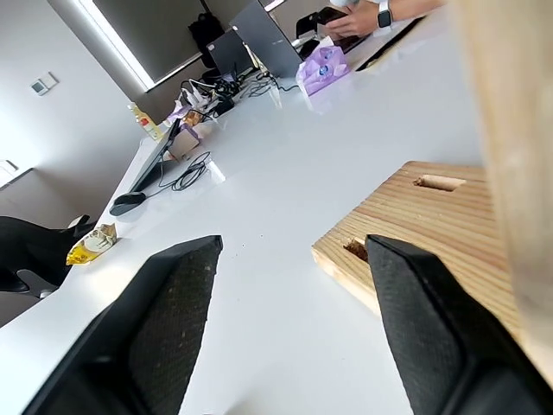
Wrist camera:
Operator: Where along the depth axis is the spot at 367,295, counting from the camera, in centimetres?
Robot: About 18.4 centimetres.
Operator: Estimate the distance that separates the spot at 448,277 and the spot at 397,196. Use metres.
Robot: About 0.181 metres.
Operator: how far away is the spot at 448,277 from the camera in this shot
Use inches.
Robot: About 2.5 inches.
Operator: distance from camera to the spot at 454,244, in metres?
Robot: About 0.174 metres.
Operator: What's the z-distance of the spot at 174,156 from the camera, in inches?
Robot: About 33.3 inches.
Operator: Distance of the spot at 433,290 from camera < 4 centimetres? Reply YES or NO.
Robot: NO.
